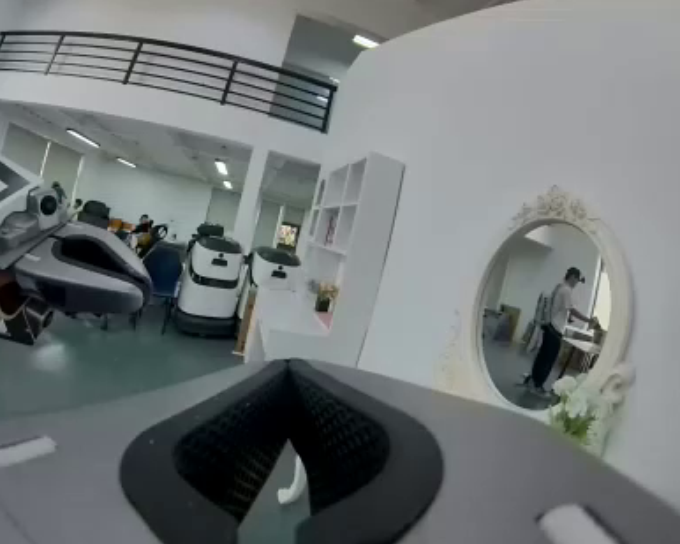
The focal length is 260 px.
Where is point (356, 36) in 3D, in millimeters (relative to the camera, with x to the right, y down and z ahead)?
(479, -4197, 3707)

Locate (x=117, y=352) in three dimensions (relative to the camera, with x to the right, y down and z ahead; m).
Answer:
(-1.861, 0.795, 1.830)

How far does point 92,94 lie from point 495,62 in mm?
4867

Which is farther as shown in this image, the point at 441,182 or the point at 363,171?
the point at 363,171

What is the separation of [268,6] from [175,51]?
189.8 cm

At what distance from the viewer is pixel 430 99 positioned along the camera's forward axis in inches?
56.98

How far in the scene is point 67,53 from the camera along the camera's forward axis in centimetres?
192.6

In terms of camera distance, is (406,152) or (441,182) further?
(406,152)

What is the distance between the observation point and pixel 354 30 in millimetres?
3567

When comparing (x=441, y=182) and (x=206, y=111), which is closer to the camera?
(x=441, y=182)

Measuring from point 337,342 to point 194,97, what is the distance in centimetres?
375.9

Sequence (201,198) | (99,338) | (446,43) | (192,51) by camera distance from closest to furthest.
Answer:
(446,43), (99,338), (192,51), (201,198)

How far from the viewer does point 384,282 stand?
5.602 feet

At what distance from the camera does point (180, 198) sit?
636.1cm

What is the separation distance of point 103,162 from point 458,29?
28.444 feet

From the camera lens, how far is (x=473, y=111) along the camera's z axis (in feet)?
3.674

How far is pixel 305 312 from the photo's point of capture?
2113 millimetres

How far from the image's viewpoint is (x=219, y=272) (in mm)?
2696

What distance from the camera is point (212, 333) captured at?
275.1cm

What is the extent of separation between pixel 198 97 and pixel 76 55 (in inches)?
93.69

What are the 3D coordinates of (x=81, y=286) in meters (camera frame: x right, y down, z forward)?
(-0.181, 0.019, 0.139)

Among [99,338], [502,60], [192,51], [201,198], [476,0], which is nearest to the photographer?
[502,60]

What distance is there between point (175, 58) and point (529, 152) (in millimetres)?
4571
